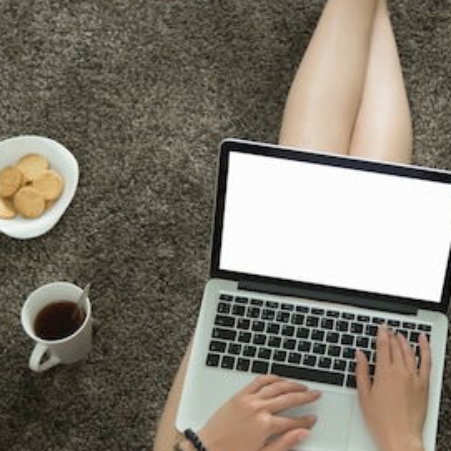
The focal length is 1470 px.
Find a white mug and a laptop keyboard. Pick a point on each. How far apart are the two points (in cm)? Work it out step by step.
White mug: pixel (57, 346), depth ≈ 190.9 cm
Laptop keyboard: pixel (298, 338), depth ≈ 182.4 cm
Offset across the image ≈ 31.8 cm
Depth offset = 190.9 - 182.4 = 8.5 cm
Straight-line distance = √(offset across the image² + depth offset²) = √(31.8² + 8.5²) = 32.9 cm
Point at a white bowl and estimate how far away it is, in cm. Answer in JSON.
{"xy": [9, 158], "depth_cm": 205.9}
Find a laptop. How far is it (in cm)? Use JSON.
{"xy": [322, 280], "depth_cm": 182.7}
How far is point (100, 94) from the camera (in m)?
2.173
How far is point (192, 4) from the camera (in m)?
2.233
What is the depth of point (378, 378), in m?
1.764
